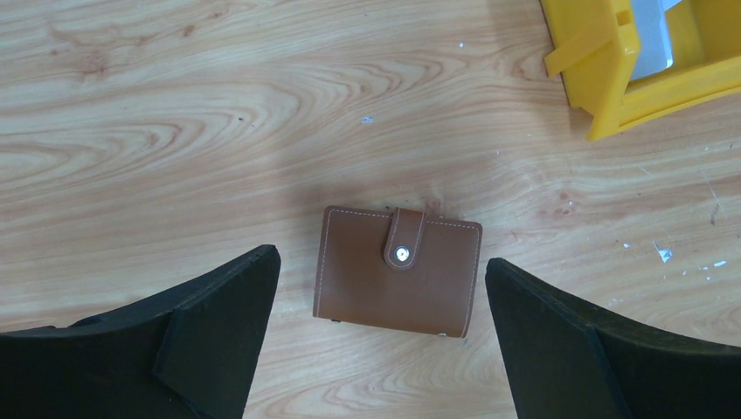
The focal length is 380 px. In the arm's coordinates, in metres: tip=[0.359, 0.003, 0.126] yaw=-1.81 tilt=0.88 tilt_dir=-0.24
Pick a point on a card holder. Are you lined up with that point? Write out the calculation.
Card holder: at (367, 279)
Going straight down, the gripper lands at: (376, 242)
Gap right in the picture ≈ -0.005 m
Gap up in the picture ≈ -0.024 m
Picture right, in the arm's axes = (cos(yaw), sin(yaw)) = (cos(-1.81), sin(-1.81)) = (-0.237, -0.972)
Picture up, in the arm's axes = (-sin(yaw), cos(yaw)) = (0.972, -0.237)
Move = gap right · picture right + gap up · picture up = -0.005 · (-0.237, -0.972) + (-0.024) · (0.972, -0.237) = (-0.022, 0.011) m
New position = tip + move = (0.359, 0.003) + (-0.022, 0.011) = (0.337, 0.014) m
Length of the move = √((-0.022)² + 0.011²) = 0.025 m
Lined up (within 0.02 m)? 0.025 ≥ 0.02, so no
